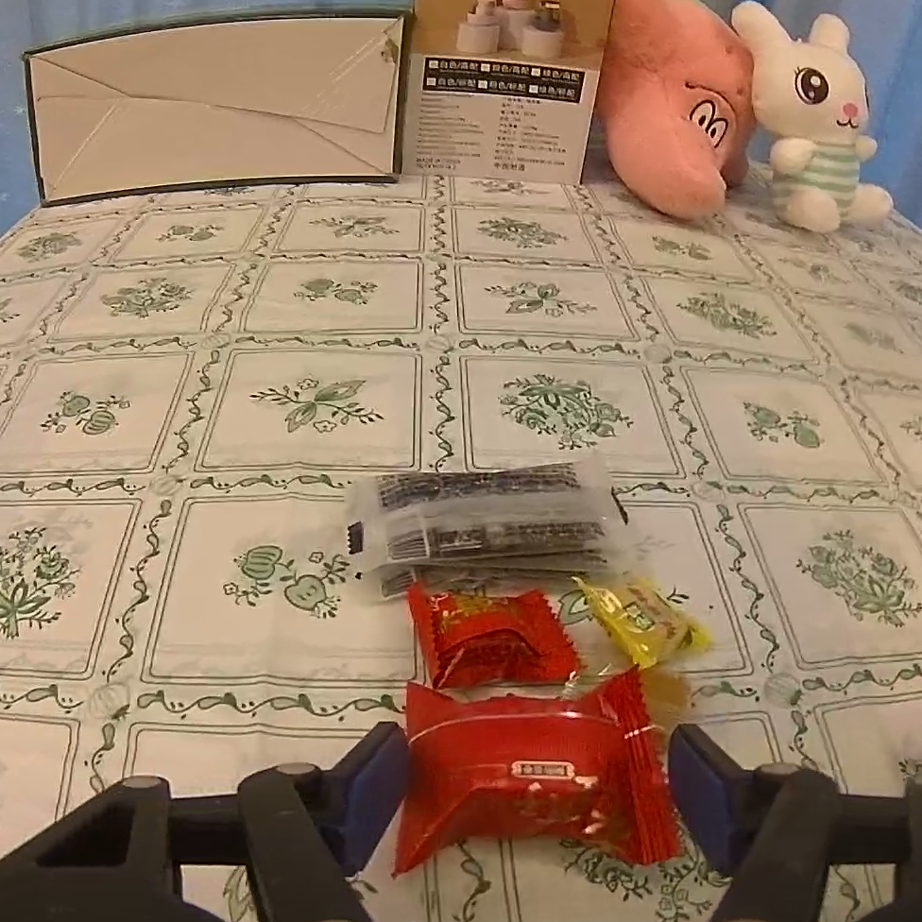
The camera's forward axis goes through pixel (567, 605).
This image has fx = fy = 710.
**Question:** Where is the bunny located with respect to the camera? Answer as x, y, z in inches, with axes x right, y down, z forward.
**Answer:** (7.6, -13.7, 15.7)

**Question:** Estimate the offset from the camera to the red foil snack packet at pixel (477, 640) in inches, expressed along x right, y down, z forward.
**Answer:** (-0.6, 0.7, 7.2)

